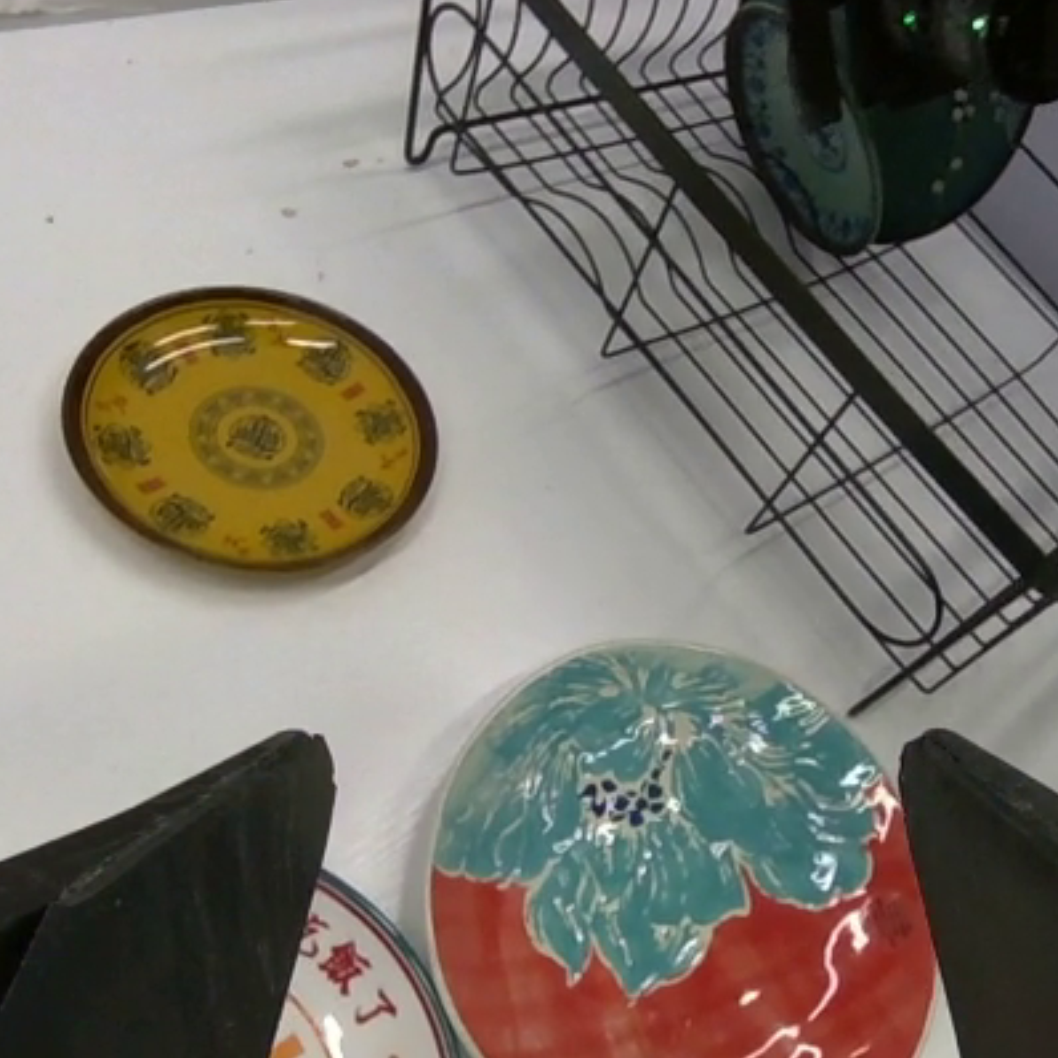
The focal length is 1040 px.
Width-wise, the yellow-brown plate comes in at 14.8 cm.
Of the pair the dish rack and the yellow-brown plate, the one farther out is the yellow-brown plate.
